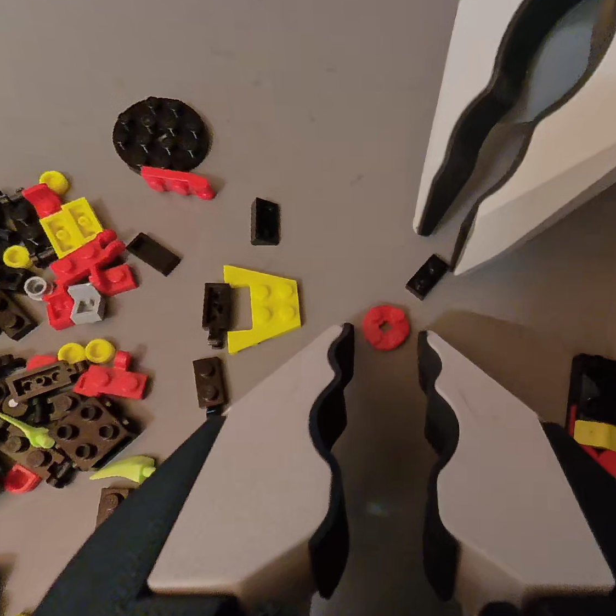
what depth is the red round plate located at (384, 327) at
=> 154 mm
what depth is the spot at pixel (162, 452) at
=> 146 mm
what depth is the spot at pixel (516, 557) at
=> 57 mm
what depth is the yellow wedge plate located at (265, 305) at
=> 158 mm
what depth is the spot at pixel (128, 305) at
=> 165 mm
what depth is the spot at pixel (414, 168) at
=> 177 mm
